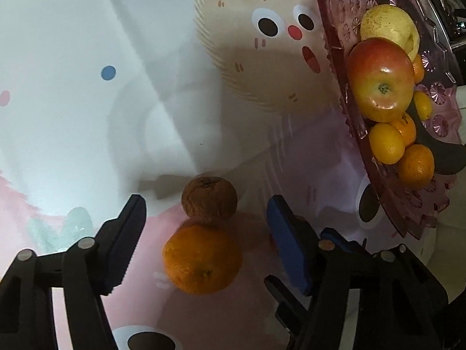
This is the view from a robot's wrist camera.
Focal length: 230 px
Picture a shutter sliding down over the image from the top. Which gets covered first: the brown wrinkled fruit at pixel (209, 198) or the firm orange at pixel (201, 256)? the brown wrinkled fruit
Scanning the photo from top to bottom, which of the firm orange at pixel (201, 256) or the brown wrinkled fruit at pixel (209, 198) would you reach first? the brown wrinkled fruit
